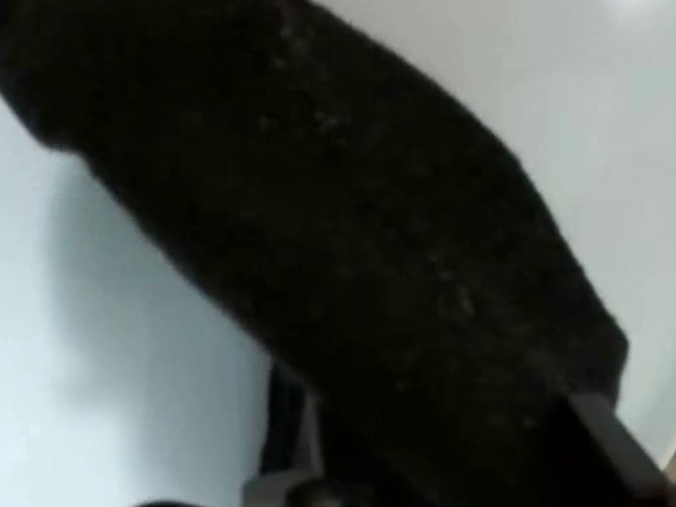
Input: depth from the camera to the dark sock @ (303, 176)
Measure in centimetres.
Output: 16.3 centimetres
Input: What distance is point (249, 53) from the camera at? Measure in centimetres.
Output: 16.6 centimetres
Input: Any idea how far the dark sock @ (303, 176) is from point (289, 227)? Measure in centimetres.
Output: 0.9 centimetres
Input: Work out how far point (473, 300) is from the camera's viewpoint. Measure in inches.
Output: 6.6 inches
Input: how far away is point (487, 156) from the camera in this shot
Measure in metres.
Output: 0.181 metres
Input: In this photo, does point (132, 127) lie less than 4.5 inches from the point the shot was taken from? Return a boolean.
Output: false
